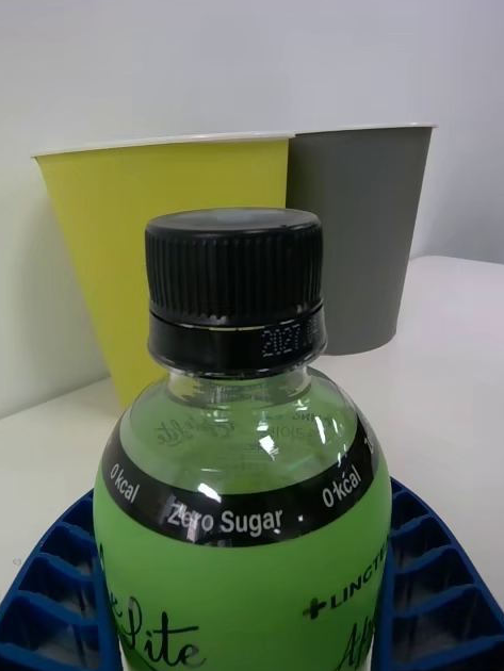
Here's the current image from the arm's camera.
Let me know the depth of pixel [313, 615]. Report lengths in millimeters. 83 millimeters.
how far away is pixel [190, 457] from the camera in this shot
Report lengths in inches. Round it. 3 inches.
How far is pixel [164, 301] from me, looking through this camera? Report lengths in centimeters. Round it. 9 centimeters.
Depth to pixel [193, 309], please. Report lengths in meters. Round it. 0.08 meters.
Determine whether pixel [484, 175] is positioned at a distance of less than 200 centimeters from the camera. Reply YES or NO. YES.
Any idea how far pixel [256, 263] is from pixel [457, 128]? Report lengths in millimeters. 850 millimeters.
